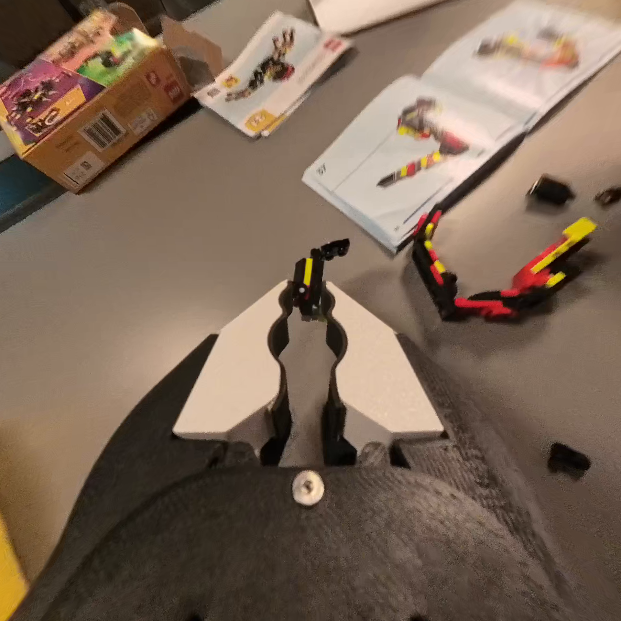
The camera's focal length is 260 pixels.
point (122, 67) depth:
9.1 in
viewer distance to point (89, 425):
7.1 in
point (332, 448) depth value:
5.9 in
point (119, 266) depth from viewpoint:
8.7 in
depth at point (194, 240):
8.5 in
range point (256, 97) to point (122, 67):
4.6 in
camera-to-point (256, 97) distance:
10.1 in
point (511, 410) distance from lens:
5.5 in
